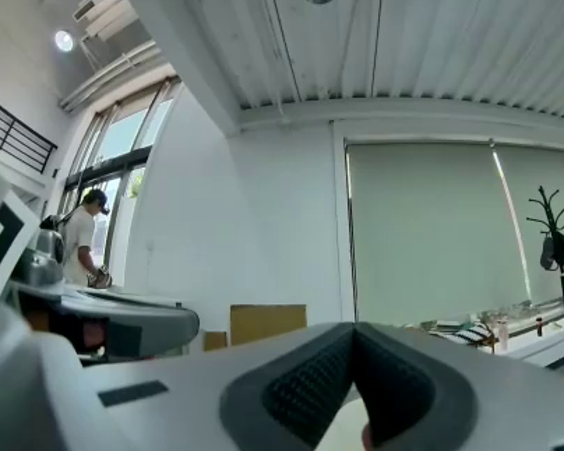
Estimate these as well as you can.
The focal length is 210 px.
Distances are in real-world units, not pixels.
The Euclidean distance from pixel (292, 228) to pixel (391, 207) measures 0.88 m.
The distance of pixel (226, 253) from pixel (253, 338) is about 0.71 m.
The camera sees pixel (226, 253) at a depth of 1.82 m.
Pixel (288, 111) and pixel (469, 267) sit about 2.24 m from each other.
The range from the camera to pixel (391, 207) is 1.64 m.
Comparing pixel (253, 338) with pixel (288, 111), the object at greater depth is pixel (288, 111).
